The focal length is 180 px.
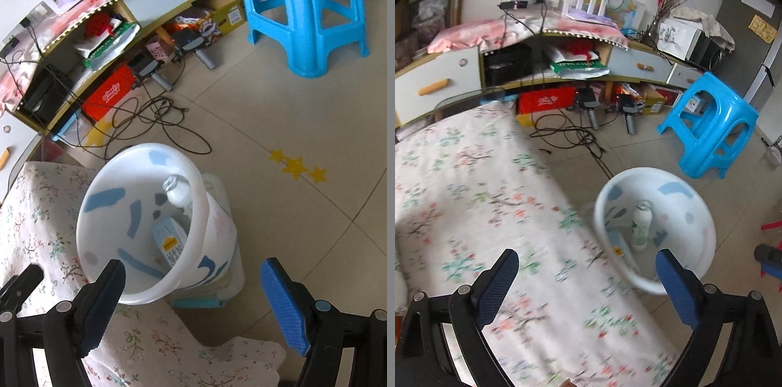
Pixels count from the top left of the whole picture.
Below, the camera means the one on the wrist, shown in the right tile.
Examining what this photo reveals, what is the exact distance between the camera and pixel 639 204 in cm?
31.0

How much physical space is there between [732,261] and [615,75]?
106.9cm

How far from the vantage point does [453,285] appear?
129 mm

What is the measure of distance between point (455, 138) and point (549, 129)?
583 mm

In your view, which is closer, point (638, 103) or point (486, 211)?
point (486, 211)

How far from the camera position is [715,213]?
28.78 inches

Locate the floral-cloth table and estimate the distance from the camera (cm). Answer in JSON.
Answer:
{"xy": [460, 184], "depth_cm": 19.1}

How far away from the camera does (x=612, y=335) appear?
0.135m

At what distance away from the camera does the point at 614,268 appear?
179 millimetres

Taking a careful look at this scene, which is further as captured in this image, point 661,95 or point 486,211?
point 661,95

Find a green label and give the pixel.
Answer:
(640, 230)

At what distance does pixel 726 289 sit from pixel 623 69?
1150mm

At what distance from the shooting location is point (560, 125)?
0.805 m

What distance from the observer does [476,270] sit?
145 mm

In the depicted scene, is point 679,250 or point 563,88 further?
point 563,88

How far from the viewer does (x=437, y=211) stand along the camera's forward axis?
16.4cm

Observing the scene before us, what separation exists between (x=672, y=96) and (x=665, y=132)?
412 mm

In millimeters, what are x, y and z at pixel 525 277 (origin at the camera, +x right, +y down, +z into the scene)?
(-60, 80, 154)

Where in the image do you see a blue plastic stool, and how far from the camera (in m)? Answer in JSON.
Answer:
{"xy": [710, 125], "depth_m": 0.650}

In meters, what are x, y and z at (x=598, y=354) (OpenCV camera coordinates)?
(0.009, 0.152, 0.122)
